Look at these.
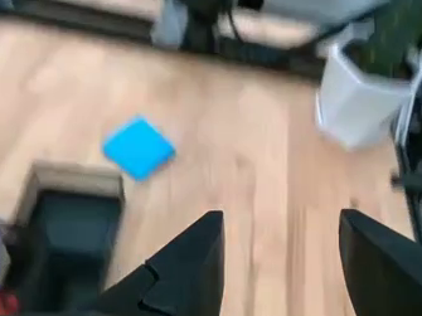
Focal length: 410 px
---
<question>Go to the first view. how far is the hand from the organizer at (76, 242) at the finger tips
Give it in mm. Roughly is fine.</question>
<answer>425</answer>
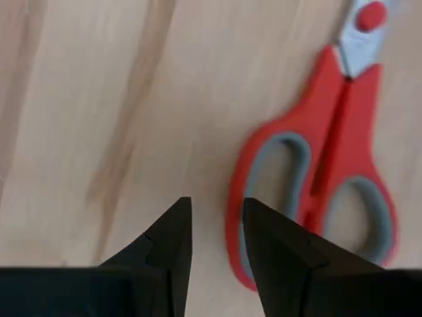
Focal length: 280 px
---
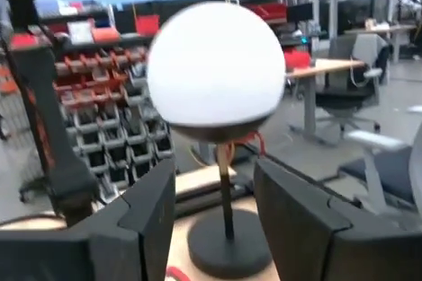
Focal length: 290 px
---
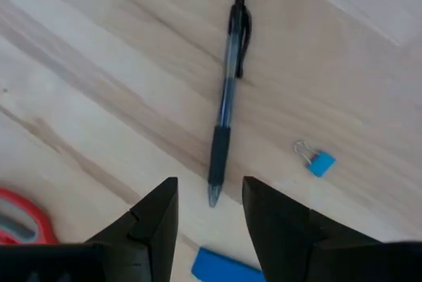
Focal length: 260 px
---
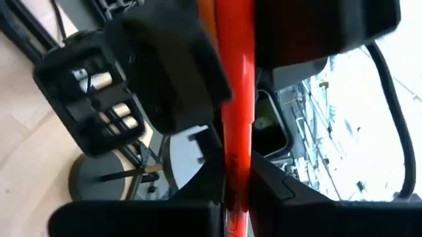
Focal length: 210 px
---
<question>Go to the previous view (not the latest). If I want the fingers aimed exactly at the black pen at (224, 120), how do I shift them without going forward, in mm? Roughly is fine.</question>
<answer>right by 16 and up by 9</answer>
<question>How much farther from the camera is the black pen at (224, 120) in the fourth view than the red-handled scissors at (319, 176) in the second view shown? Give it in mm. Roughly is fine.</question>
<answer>52</answer>
